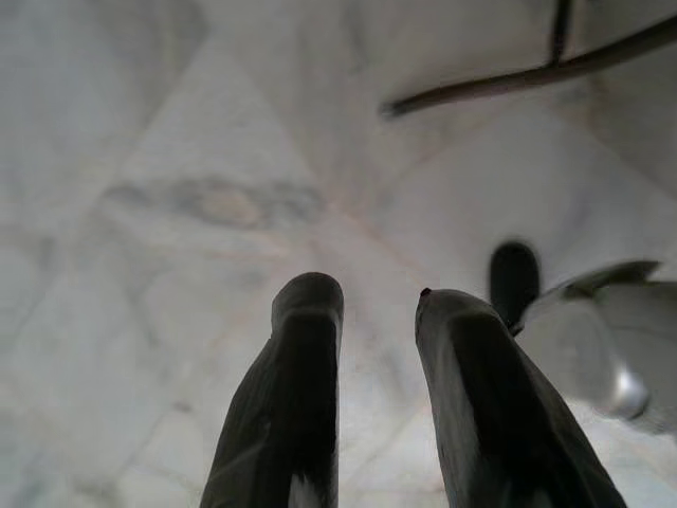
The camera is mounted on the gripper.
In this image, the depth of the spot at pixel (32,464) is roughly 835 millimeters.
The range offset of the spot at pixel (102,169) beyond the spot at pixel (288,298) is 726 millimeters.
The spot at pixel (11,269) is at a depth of 844 millimeters.
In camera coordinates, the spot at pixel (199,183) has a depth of 723 millimeters.
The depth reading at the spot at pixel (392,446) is 660 millimeters.
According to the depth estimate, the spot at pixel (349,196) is 653 millimeters from the camera.
